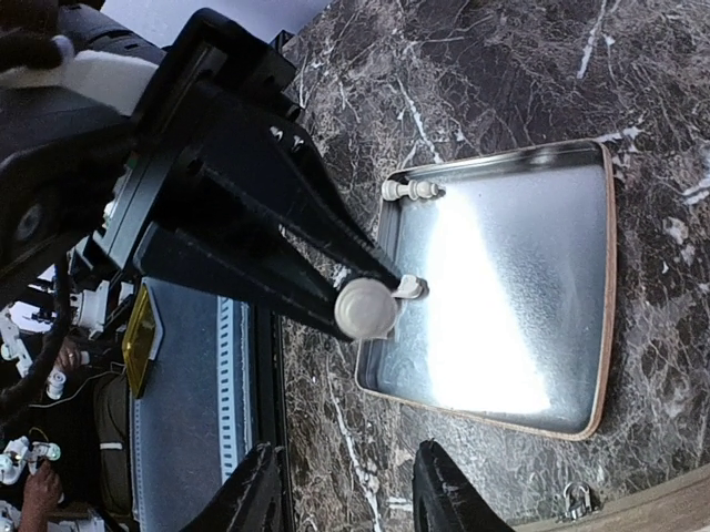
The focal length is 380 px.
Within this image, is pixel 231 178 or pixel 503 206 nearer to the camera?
pixel 231 178

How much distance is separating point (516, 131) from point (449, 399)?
0.186 meters

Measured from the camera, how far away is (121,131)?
0.069m

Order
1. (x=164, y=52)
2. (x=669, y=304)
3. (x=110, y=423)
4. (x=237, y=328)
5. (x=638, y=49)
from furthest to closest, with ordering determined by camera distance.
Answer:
(x=110, y=423), (x=237, y=328), (x=638, y=49), (x=669, y=304), (x=164, y=52)

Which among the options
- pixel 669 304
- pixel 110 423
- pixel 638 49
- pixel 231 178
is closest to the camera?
pixel 231 178

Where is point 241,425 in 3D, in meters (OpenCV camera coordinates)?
(-0.110, 0.169, 0.372)

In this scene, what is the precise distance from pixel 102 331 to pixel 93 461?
0.365 metres

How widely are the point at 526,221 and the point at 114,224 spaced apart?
21.9 cm

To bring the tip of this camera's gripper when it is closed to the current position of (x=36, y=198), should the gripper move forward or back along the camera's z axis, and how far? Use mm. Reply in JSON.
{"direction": "back", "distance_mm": 44}

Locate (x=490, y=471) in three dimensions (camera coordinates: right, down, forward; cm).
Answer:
(8.8, 12.3, 19.4)

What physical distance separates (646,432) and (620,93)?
202mm

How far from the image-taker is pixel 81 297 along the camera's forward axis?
88.8 centimetres

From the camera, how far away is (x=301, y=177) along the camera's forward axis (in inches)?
4.30

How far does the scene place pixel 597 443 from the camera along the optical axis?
157 mm

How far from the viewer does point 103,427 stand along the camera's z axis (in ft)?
2.636

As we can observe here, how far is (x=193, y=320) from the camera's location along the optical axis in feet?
1.662

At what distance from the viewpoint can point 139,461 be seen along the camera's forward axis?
1.917 feet

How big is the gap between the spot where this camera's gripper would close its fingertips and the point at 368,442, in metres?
0.187

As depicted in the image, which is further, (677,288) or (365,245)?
(677,288)

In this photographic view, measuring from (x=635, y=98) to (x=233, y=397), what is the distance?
1.481 feet

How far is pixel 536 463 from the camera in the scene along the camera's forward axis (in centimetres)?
17.7

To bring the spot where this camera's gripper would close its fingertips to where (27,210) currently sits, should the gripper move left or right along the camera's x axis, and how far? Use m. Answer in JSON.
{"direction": "left", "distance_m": 0.055}

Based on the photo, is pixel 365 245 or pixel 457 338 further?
pixel 457 338

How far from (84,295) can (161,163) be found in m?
1.049

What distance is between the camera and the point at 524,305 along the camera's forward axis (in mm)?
208

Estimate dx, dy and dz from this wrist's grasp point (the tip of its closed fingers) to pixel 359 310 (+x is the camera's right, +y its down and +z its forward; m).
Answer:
(0.003, -0.041, 0.002)

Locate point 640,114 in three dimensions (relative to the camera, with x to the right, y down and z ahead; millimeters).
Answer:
(182, -93, 172)
